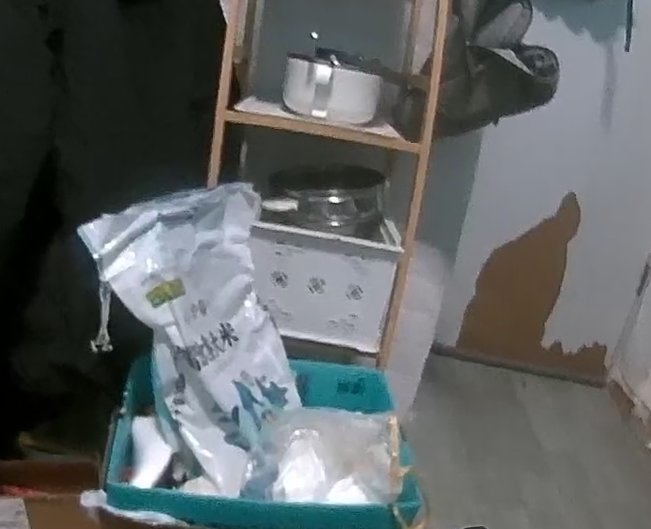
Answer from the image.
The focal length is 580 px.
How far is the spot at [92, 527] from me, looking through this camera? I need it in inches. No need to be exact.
That's 29 in.
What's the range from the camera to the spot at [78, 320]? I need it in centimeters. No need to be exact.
About 67 cm.
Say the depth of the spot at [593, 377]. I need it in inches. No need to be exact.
Close to 73 in.
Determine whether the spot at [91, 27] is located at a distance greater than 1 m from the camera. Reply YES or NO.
NO
